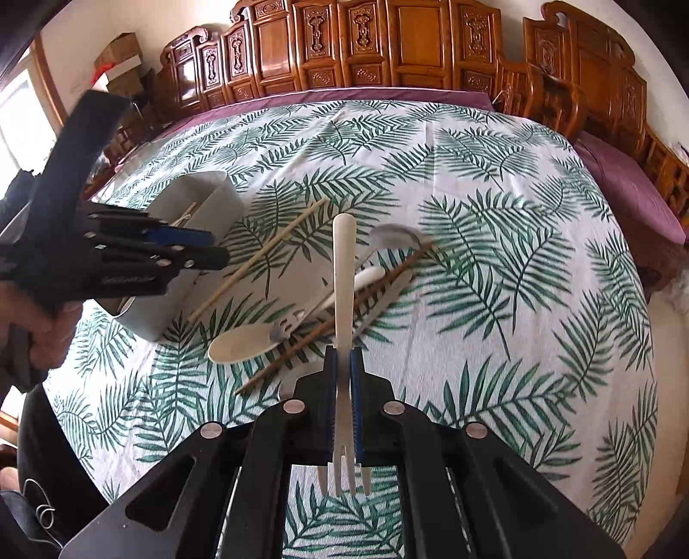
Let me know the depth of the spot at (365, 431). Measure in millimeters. 73 mm
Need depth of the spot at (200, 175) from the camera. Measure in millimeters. 291 mm
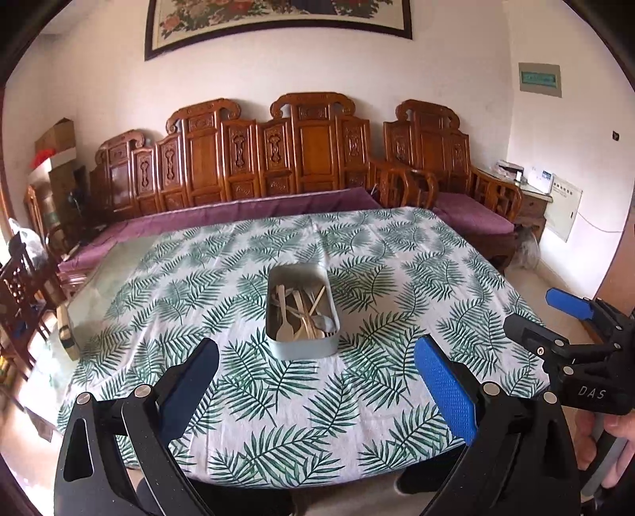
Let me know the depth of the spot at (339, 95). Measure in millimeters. 1215 mm
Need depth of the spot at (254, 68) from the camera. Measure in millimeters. 1093 mm
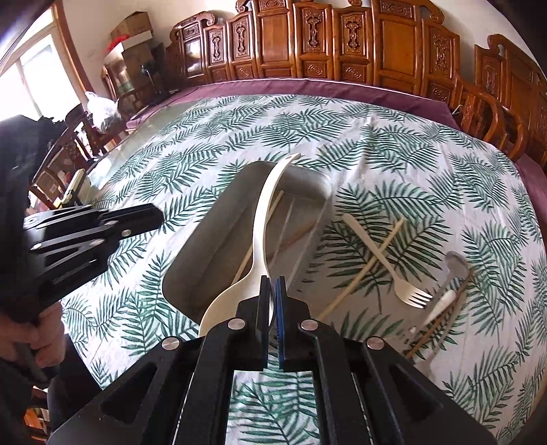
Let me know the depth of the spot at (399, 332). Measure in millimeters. 173 mm
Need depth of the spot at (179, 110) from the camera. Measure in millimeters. 657 mm
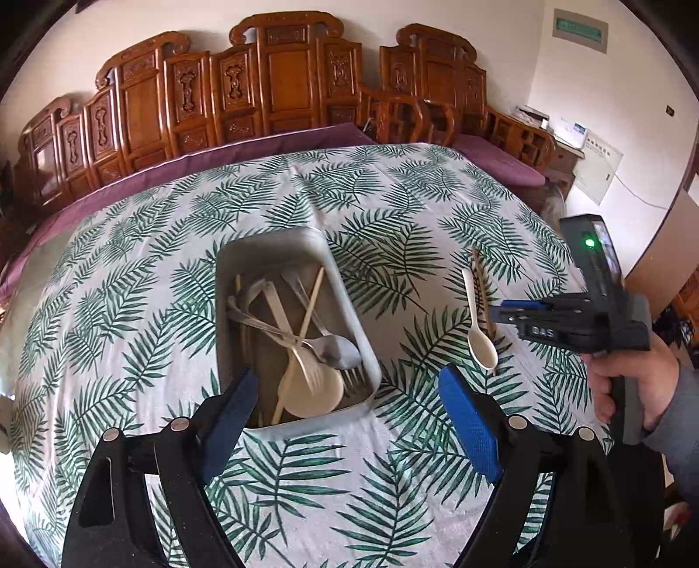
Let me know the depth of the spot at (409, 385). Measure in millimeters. 243 mm
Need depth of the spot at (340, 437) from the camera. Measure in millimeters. 208 mm
